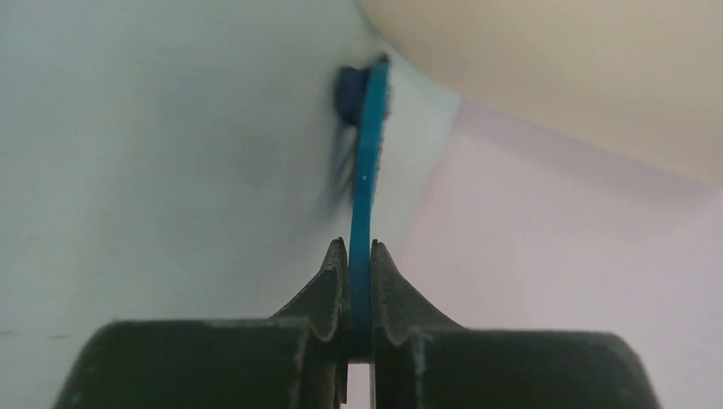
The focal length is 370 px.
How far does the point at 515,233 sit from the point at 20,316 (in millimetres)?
329

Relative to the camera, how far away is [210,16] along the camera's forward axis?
106 mm

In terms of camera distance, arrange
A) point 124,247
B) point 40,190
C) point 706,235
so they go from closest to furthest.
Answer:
point 40,190
point 124,247
point 706,235

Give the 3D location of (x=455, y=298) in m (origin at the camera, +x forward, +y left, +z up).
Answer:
(0.354, -0.088, -0.091)

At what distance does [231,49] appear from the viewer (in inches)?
4.58

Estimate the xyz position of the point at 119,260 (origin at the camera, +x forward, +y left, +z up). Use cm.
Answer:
(11.4, 7.7, -1.7)

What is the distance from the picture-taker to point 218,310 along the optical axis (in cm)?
16.8

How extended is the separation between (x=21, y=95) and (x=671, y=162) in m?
0.208

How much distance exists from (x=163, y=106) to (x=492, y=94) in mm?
133

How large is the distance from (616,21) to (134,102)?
5.49 inches

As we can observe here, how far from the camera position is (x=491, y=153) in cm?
34.5

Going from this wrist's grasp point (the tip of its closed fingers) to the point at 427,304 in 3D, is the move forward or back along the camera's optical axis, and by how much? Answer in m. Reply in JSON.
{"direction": "back", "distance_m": 0.067}

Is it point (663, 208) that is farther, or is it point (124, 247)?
point (663, 208)

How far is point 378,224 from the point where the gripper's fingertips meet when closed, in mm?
147

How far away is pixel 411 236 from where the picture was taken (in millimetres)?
374

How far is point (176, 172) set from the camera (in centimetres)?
11.8

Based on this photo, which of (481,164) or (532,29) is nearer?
(532,29)

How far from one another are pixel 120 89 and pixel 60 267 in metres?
0.052

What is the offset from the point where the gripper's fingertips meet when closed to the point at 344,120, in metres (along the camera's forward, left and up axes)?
(0.040, 0.009, 0.060)

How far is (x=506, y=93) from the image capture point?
0.159 meters

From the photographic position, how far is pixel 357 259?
116mm

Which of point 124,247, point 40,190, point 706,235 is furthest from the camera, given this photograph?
point 706,235

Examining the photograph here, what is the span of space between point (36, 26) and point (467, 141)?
325 mm

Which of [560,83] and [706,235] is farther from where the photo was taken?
[706,235]

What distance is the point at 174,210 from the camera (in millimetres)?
124

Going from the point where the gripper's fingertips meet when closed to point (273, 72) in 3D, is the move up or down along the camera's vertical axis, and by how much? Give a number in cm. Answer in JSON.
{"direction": "up", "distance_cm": 6.5}

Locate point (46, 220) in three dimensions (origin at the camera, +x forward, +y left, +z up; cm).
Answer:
(9.2, 8.1, -0.4)
